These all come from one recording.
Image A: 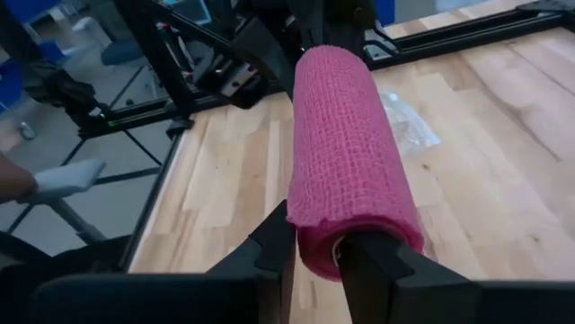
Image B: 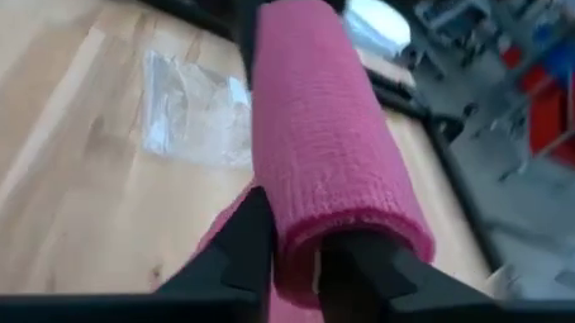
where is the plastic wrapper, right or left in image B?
left
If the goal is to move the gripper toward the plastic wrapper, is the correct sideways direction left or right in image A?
right
